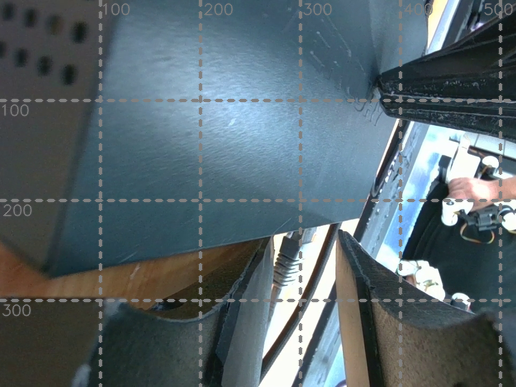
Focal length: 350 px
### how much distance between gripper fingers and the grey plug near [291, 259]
1.0 cm

